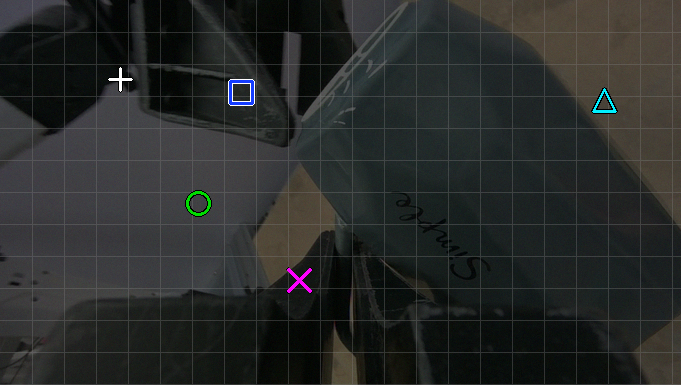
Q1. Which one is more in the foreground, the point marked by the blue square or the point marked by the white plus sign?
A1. point marked by the blue square

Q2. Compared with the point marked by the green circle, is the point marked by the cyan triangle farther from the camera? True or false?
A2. false

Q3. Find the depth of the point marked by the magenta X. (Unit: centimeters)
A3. 9.2

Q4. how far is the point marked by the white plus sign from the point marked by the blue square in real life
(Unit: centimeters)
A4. 14.4

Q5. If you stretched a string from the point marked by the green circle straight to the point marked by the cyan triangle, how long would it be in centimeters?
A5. 65.8

